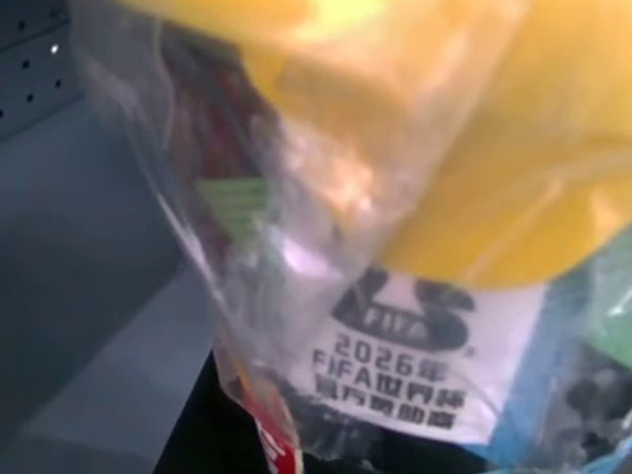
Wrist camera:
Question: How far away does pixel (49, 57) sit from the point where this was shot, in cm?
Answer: 41.0 centimeters

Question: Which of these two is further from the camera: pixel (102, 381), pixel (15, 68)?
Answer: pixel (15, 68)

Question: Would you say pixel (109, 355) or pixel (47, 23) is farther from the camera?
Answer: pixel (47, 23)

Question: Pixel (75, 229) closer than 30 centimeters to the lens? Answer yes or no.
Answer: no

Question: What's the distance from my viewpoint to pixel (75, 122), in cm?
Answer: 43.3 centimeters

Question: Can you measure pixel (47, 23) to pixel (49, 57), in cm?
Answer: 2.1 centimeters

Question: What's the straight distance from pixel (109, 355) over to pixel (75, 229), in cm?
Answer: 9.2 centimeters

